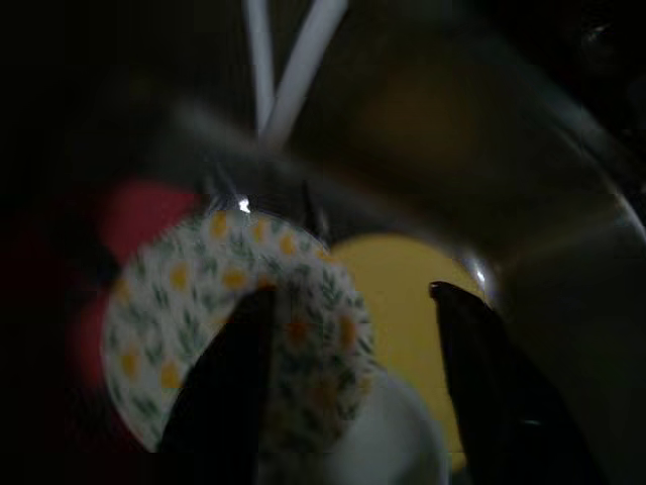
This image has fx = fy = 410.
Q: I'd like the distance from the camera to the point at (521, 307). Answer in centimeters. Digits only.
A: 43.0
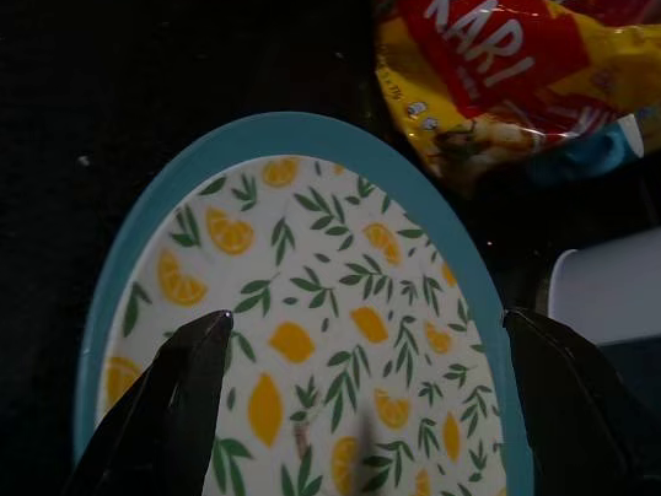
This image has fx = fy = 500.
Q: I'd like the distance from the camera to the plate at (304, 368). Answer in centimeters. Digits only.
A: 16.7
